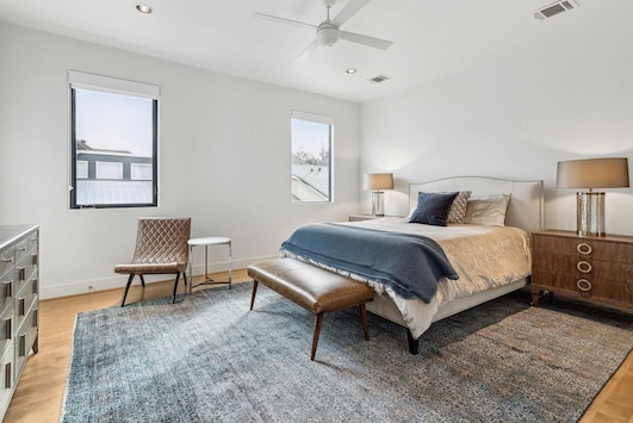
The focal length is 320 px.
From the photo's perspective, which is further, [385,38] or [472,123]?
[472,123]

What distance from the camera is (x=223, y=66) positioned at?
395 centimetres

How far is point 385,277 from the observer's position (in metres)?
2.34

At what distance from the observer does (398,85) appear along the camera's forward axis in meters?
4.76

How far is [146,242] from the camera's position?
136 inches

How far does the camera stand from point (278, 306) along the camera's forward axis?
10.1 feet

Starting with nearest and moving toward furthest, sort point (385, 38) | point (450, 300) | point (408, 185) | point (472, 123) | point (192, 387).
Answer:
point (192, 387) < point (450, 300) < point (385, 38) < point (472, 123) < point (408, 185)

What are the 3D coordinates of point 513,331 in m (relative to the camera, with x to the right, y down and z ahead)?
(1.56, 0.95, 2.64)

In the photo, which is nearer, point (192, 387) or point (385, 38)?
point (192, 387)

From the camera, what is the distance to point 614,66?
10.1 ft

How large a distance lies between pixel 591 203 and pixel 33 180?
17.6 feet

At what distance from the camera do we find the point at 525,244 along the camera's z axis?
3.36m

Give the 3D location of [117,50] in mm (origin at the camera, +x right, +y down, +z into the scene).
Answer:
(-2254, -1821, 3449)

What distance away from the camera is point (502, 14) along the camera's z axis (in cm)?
286

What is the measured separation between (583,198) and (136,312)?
423 cm

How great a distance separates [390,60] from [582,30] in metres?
1.84

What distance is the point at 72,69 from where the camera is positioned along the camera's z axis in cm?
320

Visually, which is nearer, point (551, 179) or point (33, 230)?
point (33, 230)

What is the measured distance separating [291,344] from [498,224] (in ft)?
8.66

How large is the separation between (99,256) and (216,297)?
1.42m

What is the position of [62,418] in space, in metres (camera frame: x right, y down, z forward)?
(-1.26, 1.03, 1.57)

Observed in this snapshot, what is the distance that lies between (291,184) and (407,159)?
186 cm

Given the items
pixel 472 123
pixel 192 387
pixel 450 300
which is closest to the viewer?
pixel 192 387
